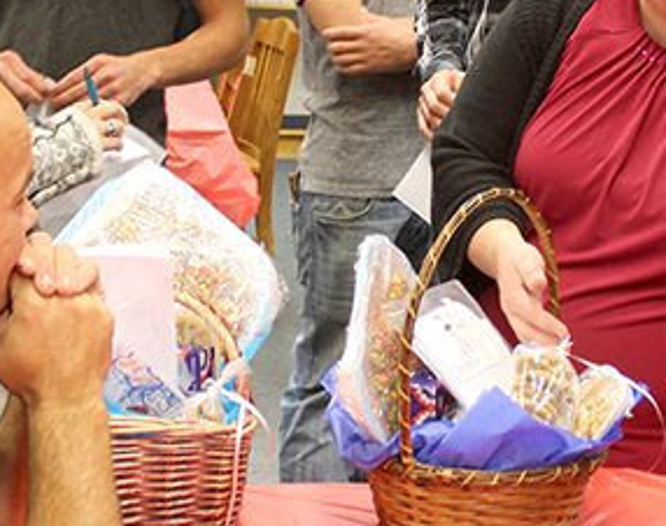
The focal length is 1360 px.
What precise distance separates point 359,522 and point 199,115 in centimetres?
250

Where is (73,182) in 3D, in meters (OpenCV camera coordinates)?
(-0.35, -0.11, 1.84)

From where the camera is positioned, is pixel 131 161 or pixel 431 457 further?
pixel 131 161

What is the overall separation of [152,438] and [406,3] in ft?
5.80

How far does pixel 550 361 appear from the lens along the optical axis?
1502mm

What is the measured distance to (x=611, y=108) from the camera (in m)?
1.83

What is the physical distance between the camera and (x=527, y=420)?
1.36 m

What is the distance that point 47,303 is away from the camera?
1290 millimetres

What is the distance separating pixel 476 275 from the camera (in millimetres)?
1905

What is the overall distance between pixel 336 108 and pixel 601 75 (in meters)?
1.09

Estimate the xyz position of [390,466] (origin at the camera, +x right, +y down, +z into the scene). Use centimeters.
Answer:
(6, 22, 145)

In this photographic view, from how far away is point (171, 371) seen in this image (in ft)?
4.80

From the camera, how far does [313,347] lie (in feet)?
9.61

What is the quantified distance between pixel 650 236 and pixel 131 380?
71cm

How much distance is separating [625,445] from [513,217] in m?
0.34

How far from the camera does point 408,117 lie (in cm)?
289

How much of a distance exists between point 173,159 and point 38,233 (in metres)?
2.04

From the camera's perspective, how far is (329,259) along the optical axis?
290cm

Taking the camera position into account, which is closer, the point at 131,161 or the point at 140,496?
the point at 140,496

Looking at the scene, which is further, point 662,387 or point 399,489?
point 662,387

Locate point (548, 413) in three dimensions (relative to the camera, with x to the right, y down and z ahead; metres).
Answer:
(0.24, 0.16, 1.48)
